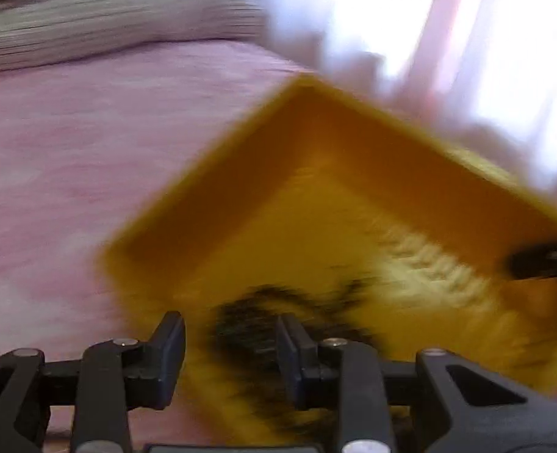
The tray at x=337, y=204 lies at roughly 33.9 centimetres from the camera.
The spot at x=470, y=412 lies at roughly 6.9 centimetres from the camera.
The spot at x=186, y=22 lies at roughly 78.7 centimetres from the camera.
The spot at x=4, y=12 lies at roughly 53.5 centimetres from the camera.
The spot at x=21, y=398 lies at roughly 6.9 centimetres from the camera.
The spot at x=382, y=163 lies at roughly 31.3 centimetres from the camera.
